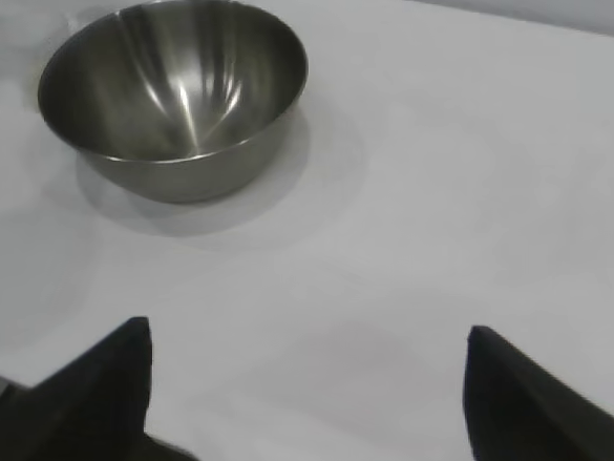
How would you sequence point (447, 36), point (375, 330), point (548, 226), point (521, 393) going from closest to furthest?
point (521, 393) → point (375, 330) → point (548, 226) → point (447, 36)

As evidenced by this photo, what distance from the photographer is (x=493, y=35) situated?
0.527 meters

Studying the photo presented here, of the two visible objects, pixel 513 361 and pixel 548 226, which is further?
pixel 548 226

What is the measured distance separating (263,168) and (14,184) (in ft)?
0.596

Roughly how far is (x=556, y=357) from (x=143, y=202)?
291 mm

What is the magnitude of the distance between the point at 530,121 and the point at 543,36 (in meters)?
0.133

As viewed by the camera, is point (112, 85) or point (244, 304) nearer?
point (244, 304)

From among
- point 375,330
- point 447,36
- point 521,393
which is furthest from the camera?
point 447,36

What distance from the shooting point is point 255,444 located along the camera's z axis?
29.0cm

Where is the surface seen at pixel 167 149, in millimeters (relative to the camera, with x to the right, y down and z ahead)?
(-108, -63, 420)

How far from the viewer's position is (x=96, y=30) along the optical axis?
0.402 metres

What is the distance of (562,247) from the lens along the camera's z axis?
37.1 centimetres

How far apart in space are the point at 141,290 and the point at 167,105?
16.5 cm

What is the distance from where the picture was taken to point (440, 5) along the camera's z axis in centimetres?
57.6

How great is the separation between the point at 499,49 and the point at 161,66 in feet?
1.028

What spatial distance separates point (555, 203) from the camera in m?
0.396

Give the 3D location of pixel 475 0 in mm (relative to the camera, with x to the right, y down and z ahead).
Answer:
(177, -241, 562)

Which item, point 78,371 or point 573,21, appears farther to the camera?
point 573,21

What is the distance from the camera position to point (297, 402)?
0.304 meters

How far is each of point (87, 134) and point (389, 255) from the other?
0.227 m

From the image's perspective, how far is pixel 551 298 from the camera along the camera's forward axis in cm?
34.7

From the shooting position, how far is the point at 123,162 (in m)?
0.316

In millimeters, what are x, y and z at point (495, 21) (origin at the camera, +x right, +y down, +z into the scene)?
(191, -212, 543)
